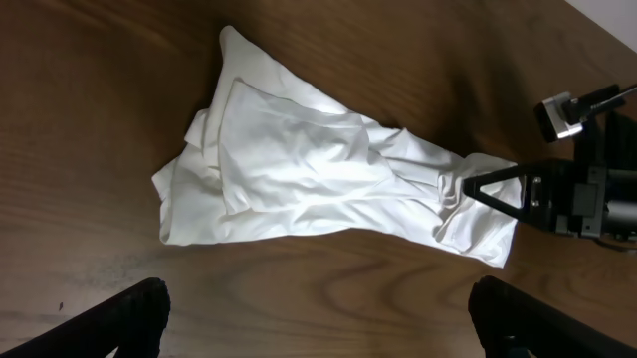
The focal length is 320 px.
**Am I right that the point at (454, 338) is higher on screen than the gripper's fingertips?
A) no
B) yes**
A)

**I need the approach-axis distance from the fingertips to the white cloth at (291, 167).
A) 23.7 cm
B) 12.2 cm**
A)

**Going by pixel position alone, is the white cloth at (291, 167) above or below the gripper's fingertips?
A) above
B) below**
A)

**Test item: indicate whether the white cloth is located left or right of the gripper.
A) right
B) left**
B)

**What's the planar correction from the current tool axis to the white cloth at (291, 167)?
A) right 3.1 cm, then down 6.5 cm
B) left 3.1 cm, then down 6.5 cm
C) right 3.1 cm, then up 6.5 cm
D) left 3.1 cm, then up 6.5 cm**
B)

